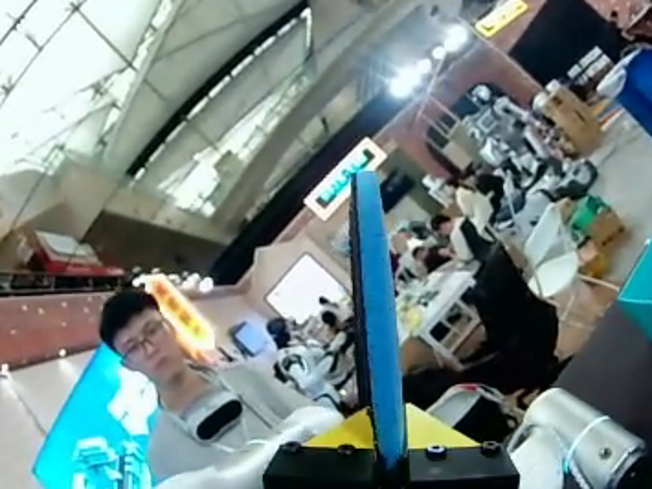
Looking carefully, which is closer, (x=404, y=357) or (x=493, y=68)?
(x=404, y=357)

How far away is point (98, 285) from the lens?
505.2 centimetres

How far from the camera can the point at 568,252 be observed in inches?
78.25

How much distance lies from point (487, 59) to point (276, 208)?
197.01 inches

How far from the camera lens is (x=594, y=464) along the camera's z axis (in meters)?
0.340

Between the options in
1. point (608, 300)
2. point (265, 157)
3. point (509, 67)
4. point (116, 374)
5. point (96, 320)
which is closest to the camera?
point (116, 374)

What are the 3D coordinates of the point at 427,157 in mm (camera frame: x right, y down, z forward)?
(1867, -1666, 7000)

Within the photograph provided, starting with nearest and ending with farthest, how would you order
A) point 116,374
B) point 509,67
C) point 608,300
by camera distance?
point 116,374 → point 608,300 → point 509,67

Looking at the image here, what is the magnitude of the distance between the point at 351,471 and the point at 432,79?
23.945 feet

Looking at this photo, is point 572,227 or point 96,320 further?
point 96,320

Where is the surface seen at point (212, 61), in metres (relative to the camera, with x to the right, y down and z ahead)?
(-1.930, -2.919, 5.579)

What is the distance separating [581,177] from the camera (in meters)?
3.554

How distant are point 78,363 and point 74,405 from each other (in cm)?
227.1

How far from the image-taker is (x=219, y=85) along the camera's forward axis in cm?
597.7

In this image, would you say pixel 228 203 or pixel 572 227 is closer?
pixel 572 227

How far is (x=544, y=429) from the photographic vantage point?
437 millimetres

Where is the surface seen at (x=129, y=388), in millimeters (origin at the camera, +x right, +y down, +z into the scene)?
(-758, 515, 1246)

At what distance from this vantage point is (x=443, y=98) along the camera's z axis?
647.1 cm

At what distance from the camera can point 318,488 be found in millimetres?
72

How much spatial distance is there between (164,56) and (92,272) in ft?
10.608

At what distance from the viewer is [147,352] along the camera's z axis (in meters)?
0.926

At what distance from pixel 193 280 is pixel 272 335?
4575mm

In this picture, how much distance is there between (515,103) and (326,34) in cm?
413.7
